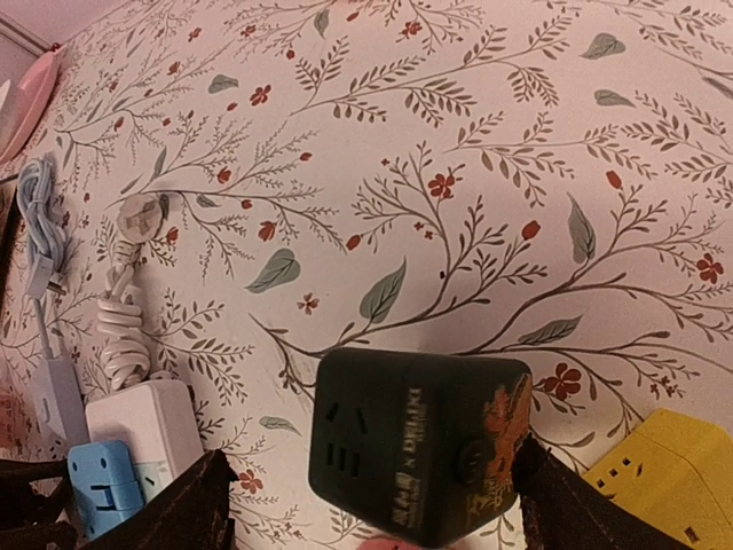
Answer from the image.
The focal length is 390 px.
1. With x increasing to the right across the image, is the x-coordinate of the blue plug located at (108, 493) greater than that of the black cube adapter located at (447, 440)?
No
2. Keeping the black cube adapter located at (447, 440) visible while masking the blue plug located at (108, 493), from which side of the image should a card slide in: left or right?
Left
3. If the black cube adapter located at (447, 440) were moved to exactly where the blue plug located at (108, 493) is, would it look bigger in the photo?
No
